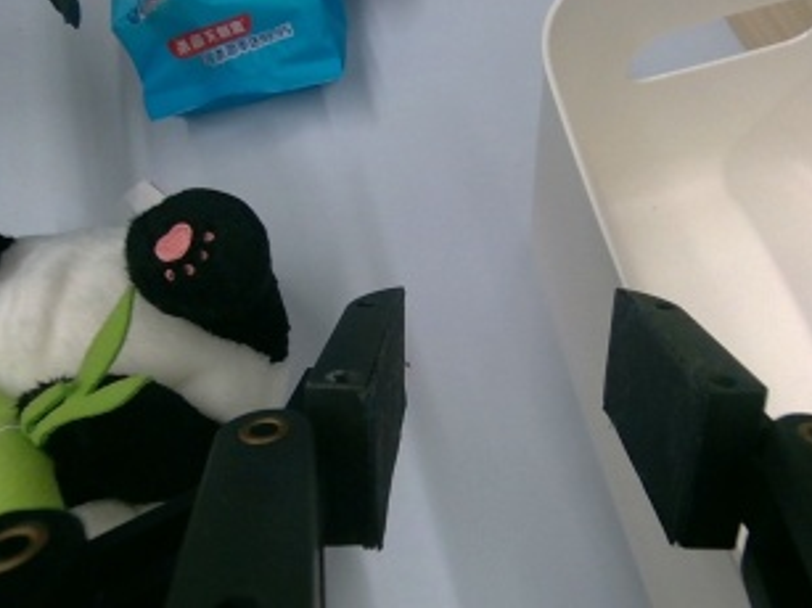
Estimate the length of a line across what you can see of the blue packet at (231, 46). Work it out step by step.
Actual span ≈ 11.3 cm
Endpoints: (125, 46), (345, 46)
Span in the image = 345 − 125 = 220 px
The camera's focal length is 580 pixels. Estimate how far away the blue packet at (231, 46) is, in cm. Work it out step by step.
Distance from the camera = focal length × actual span ÷ span in the image = 580 × 11.3 ÷ 220 = 29.8 cm
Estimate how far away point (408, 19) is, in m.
0.36
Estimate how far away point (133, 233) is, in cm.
18.9
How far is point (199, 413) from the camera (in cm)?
20.2
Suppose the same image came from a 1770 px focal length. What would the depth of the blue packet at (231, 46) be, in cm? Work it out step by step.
Distance from the camera = focal length × actual span ÷ span in the image = 1770 × 11.3 ÷ 220 = 90.9 cm
